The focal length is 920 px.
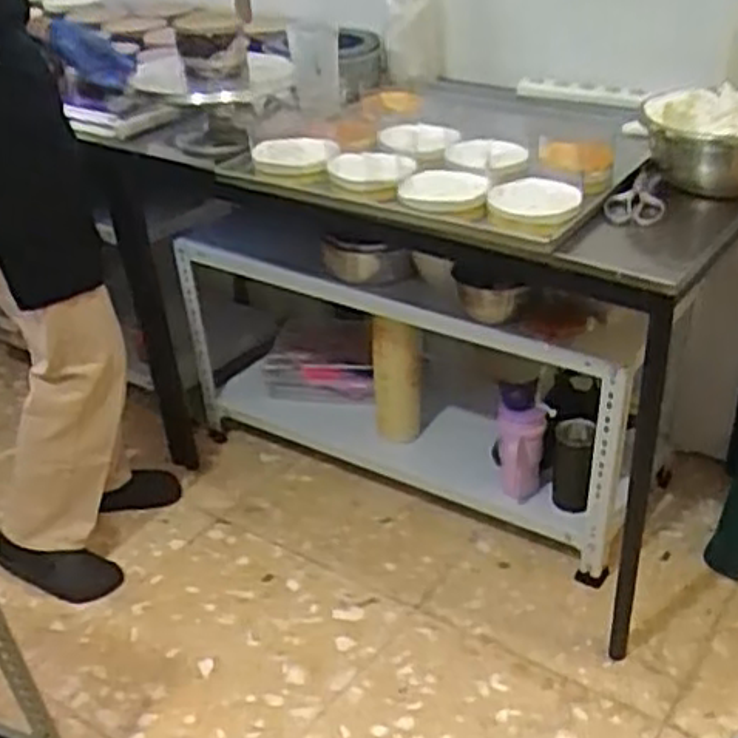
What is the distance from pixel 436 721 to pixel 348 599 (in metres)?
0.326

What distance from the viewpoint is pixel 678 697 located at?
1462 millimetres

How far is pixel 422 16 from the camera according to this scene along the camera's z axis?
173.3cm

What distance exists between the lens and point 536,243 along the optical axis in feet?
4.240

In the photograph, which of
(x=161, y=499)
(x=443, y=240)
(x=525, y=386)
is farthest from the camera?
(x=161, y=499)

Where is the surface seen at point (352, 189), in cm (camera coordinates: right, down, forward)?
(-2.1, -26.8, 141.4)

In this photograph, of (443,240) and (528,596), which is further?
(528,596)

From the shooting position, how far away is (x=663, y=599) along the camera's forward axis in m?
1.668

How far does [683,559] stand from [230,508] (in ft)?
3.094

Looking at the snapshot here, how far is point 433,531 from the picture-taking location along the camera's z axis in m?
1.871

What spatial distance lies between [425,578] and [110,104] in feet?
3.412

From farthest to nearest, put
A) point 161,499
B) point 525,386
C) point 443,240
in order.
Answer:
point 161,499 > point 525,386 > point 443,240

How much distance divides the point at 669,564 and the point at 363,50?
1.180m

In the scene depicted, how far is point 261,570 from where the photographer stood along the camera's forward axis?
1.806 metres

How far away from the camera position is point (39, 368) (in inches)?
66.21

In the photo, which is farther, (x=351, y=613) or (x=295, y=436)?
(x=295, y=436)

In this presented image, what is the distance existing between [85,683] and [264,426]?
689 mm

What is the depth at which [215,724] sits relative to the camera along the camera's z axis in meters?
1.505

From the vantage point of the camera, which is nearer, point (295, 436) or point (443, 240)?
point (443, 240)

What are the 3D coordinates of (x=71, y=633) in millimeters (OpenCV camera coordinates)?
(-543, 489, 1729)

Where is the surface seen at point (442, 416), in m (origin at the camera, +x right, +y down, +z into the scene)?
(0.157, 0.101, 1.946)

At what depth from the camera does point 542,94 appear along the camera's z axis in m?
1.655

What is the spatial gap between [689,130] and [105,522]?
4.428 ft
